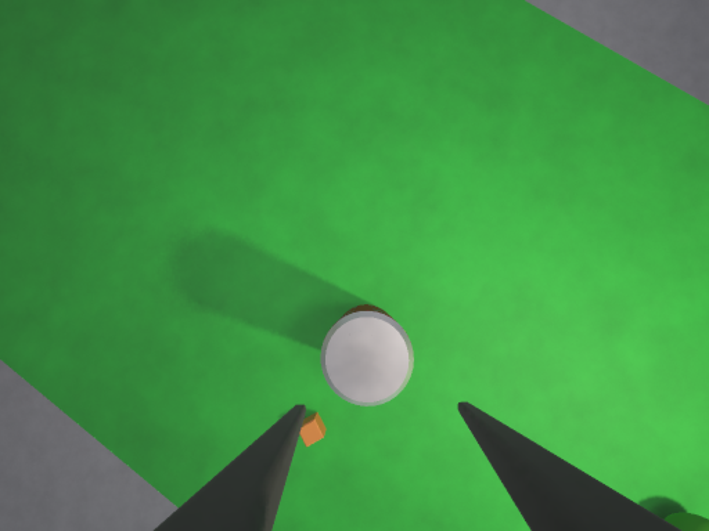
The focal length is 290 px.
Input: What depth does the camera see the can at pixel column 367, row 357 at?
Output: About 20.3 centimetres.
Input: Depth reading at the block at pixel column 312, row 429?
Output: About 29.7 centimetres.
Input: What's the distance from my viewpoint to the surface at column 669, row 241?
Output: About 32.1 centimetres.
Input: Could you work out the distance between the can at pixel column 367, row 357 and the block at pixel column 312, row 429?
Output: About 14.9 centimetres.
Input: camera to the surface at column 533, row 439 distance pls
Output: About 30.8 centimetres.
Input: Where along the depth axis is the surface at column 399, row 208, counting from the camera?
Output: About 33.6 centimetres.
